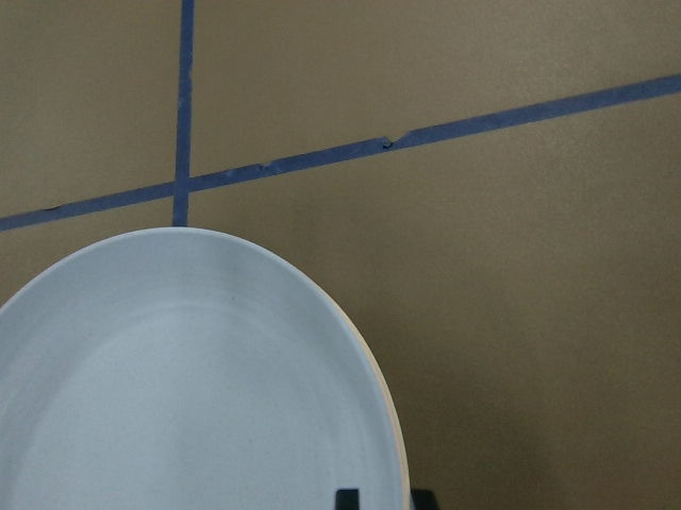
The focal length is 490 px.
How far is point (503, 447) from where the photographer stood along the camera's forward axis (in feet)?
0.69

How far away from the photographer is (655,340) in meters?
0.21

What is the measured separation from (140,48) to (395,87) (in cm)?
19.4

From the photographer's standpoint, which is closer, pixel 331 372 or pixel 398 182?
pixel 331 372

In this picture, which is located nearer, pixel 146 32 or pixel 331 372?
pixel 331 372

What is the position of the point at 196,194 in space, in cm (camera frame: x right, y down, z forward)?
(-8.8, -3.5, 29.6)

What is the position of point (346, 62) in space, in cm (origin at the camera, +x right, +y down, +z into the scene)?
(0.3, -11.6, 29.8)

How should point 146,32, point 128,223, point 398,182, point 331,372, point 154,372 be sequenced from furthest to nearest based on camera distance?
point 146,32, point 128,223, point 398,182, point 154,372, point 331,372

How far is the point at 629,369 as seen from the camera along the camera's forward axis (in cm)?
20.7

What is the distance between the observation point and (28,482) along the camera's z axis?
0.734ft

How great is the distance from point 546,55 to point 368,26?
10.6cm

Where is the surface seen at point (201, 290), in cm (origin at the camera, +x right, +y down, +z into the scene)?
(-6.2, 1.7, 21.9)

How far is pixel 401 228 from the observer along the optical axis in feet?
0.83

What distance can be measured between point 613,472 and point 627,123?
16.0 cm

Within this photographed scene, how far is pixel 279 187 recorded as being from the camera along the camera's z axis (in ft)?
0.93

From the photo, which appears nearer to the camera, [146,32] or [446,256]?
[446,256]

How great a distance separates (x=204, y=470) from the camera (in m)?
0.21

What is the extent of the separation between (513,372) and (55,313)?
0.21 metres

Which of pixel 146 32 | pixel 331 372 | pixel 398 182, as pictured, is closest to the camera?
pixel 331 372

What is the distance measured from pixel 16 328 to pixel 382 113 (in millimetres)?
212

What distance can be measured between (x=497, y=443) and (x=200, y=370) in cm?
13.4

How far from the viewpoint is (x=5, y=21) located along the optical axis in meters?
0.41

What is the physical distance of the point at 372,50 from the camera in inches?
11.61
